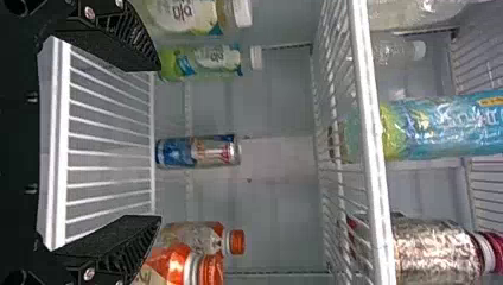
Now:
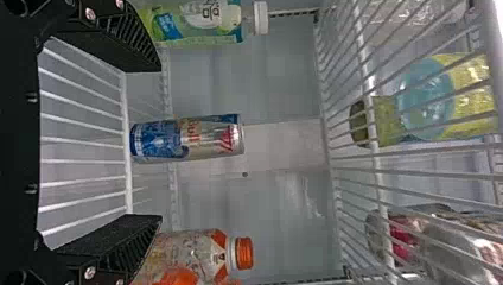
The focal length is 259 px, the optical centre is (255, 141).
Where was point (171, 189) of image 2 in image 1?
[187, 190]
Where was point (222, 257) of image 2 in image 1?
[218, 243]
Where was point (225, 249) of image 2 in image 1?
[222, 238]
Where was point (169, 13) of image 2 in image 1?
[186, 57]
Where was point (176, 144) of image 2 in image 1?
[187, 156]
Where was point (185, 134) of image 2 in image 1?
[194, 149]
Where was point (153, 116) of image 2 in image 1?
[175, 132]
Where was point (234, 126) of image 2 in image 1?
[230, 144]
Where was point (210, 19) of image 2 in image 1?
[216, 61]
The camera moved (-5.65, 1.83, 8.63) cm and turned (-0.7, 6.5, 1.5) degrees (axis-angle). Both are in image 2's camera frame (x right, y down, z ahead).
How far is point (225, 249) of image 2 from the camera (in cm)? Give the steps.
In image 1: (222, 238)
Lens distortion: small
With the camera's turn undone = (222, 238) rotated by (0.7, -6.5, -1.5) degrees = (194, 238)
Parallax in x = 194 - 225 = -31 px
Pixels from centre = 194 - 255 = -61 px
Depth = (focal length * move right - pixels from centre * move ahead) / parallax = (259 * (-5.65) - (-61) * 8.63) / (-31) = (-1463.35 - (-526.43)) / (-31) = -936.92 / (-31) = 30.2 cm
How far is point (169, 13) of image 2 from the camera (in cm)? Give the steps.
In image 1: (186, 57)
Lens distortion: small
With the camera's turn undone = (186, 57) rotated by (0.7, -6.5, -1.5) degrees = (151, 52)
Parallax in y = 52 - 13 = 39 px
Pixels from centre = 52 - 141 = -89 px
Depth = (focal length * move down - pixels from centre * move ahead) / parallax = (259 * 1.83 - (-89) * 8.63) / 39 = (473.97 - (-768.07)) / 39 = 1242.04 / 39 = 31.8 cm
